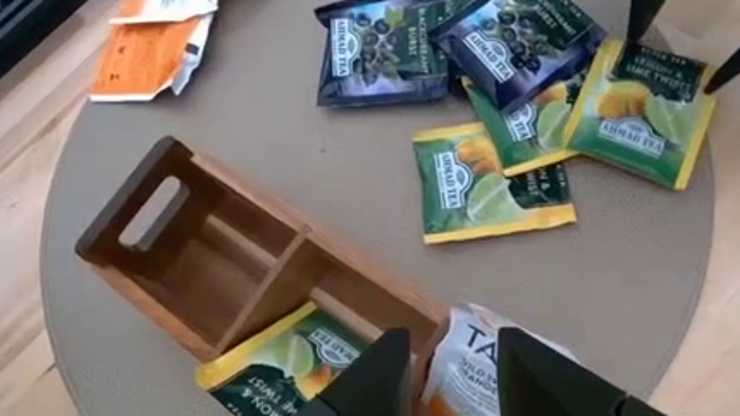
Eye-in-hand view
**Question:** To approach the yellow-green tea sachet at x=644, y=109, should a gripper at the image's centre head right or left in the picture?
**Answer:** Right.

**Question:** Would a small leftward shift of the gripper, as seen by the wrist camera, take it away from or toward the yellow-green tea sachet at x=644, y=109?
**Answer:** Away from.

